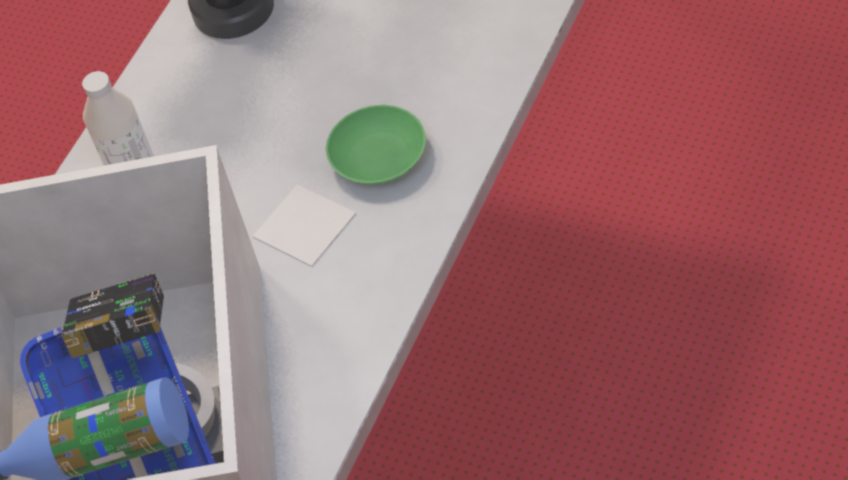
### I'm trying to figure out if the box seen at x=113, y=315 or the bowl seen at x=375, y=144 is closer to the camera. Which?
box

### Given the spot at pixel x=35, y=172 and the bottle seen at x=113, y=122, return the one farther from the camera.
spot at pixel x=35, y=172

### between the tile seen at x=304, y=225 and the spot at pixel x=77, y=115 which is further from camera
spot at pixel x=77, y=115

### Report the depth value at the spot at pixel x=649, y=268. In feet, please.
9.0

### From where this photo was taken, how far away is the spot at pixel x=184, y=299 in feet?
6.8

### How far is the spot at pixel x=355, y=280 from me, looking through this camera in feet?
6.7

